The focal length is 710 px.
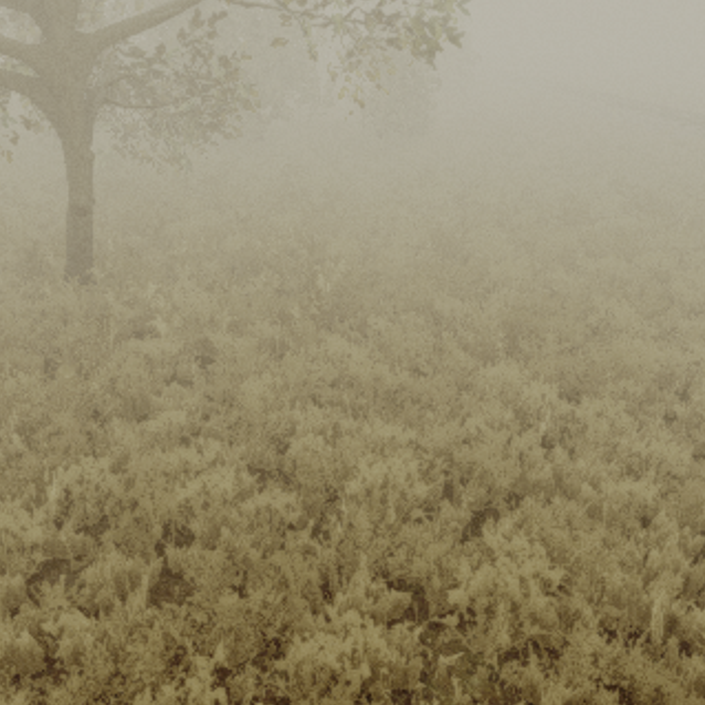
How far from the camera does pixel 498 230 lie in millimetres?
12709

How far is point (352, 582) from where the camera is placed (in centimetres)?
516

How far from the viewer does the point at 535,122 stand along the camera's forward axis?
28.1 metres

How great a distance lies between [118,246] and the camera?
35.8ft

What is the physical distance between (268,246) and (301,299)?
252 centimetres

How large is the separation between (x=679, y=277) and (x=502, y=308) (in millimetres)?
3569

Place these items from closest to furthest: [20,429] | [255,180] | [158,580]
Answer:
[158,580] < [20,429] < [255,180]

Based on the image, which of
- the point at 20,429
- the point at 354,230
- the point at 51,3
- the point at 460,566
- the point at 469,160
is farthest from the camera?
the point at 469,160

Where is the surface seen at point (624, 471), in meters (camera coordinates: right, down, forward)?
(2.46, 1.06, 6.61)

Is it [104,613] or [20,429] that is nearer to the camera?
[104,613]

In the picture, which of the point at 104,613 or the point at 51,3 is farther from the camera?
the point at 51,3

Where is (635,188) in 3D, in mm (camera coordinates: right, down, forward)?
(6728, -3956, 16920)

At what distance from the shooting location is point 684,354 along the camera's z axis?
9178 millimetres

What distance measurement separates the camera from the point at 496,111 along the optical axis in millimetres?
31975

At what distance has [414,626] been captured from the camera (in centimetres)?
521

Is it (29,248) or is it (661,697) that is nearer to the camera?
(661,697)

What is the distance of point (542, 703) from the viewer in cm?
442

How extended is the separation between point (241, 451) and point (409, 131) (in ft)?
59.7

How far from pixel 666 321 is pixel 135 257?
7.47m

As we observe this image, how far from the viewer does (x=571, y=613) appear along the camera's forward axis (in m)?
5.12

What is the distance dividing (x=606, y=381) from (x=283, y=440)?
3.63 meters
